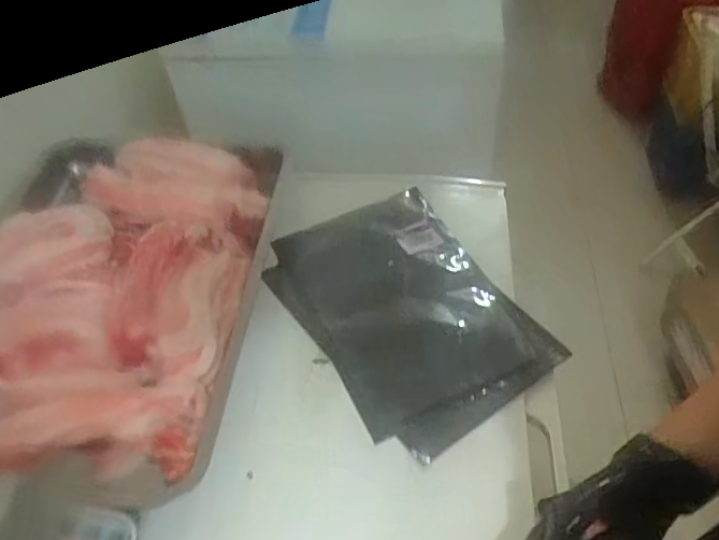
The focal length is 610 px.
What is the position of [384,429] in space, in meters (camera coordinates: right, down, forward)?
(0.023, 0.149, 0.570)

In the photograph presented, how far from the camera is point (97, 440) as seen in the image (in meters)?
0.56

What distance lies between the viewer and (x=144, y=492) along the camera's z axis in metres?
0.57

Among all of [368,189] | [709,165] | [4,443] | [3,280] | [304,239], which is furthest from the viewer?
[709,165]

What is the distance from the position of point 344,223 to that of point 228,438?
11.07 inches

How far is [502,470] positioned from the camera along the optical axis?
54.8 cm

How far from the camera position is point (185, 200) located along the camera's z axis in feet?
2.41

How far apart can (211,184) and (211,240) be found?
0.305ft

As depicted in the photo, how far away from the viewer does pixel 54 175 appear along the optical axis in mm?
843

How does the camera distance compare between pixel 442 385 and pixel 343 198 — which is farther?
pixel 343 198

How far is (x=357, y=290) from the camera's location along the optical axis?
2.247 ft

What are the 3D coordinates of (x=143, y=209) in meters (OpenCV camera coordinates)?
(-0.252, -0.071, 0.723)

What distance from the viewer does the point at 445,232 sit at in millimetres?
737

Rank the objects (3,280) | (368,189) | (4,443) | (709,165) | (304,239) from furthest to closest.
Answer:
(709,165), (368,189), (304,239), (3,280), (4,443)

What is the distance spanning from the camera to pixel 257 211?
739 mm

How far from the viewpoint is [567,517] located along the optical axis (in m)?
0.44

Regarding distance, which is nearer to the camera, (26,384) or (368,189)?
(26,384)

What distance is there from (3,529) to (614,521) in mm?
440

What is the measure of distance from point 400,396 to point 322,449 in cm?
8.7

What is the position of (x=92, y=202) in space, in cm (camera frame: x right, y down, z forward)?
(-30.2, -7.6, 70.5)

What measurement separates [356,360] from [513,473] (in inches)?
7.26

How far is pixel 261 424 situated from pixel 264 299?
0.509 ft

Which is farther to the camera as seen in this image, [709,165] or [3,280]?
[709,165]
